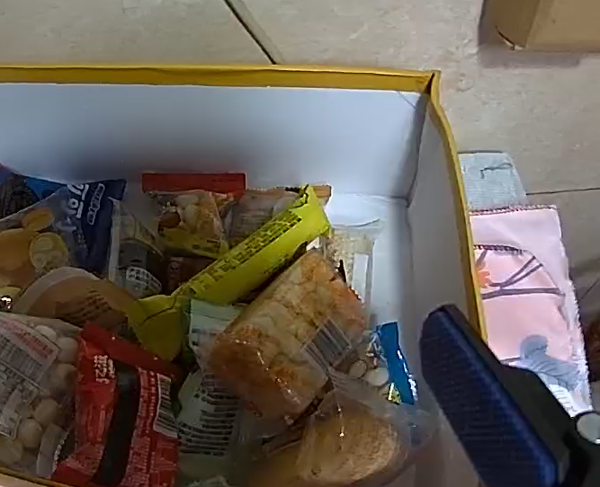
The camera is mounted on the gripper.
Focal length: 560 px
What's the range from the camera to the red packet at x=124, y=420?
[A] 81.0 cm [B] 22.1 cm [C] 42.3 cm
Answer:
B
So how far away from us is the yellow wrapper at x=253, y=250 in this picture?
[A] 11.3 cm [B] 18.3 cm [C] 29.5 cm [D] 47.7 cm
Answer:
C
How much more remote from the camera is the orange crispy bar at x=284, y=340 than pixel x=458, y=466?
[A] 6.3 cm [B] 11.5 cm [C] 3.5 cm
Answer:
C
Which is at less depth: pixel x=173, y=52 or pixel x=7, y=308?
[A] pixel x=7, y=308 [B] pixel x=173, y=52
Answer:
A
